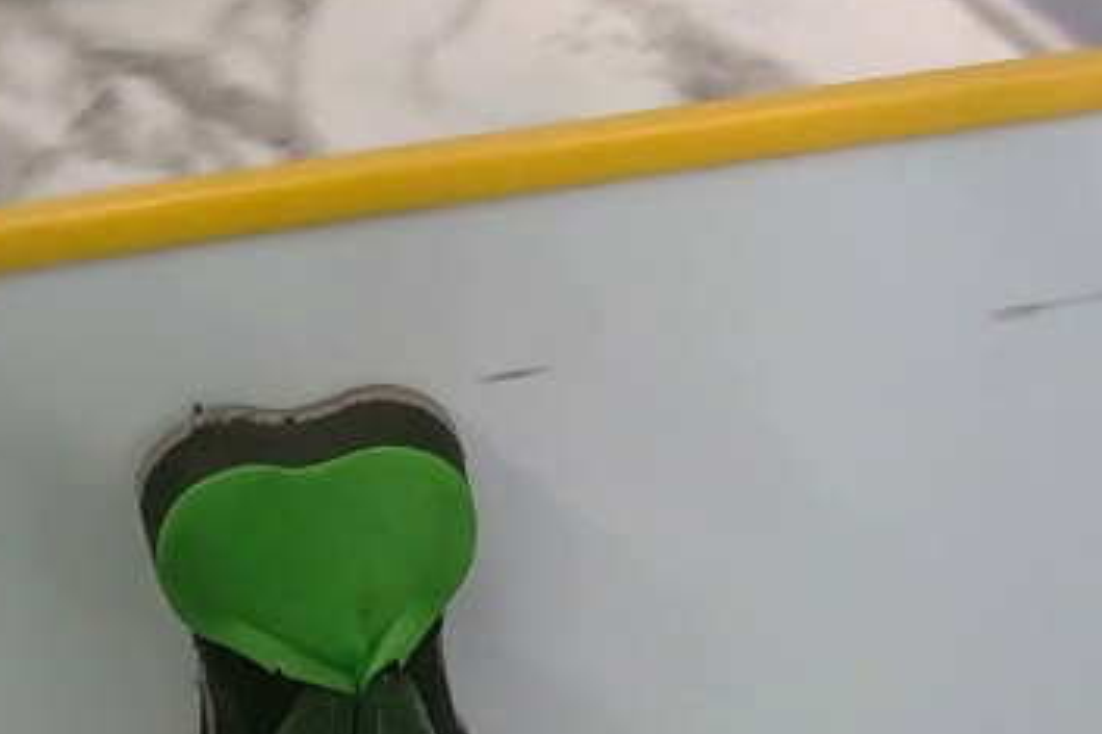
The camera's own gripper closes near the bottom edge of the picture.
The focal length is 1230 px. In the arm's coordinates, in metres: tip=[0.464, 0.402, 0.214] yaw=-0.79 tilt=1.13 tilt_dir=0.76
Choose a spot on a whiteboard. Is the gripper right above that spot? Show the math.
Whiteboard: at (900, 582)
Where the gripper would land: (364, 702)
Gap right in the picture ≈ 0.073 m
Gap up in the picture ≈ 0.018 m
Picture right, in the arm's axes = (cos(yaw), sin(yaw)) = (cos(-0.79), sin(-0.79)) = (0.704, -0.710)
Picture up, in the arm's axes = (-sin(yaw), cos(yaw)) = (0.710, 0.704)
Move = gap right × picture right + gap up × picture up = 0.073 × (0.704, -0.710) + 0.018 × (0.710, 0.704) = (0.064, -0.039) m
Goal = tip + move = (0.464, 0.402) + (0.064, -0.039) = (0.528, 0.363) m
Distance to move = √(0.064² + (-0.039)²) = 0.075 m
Lined up (within 0.02 m)? 0.075 ≥ 0.02, so no
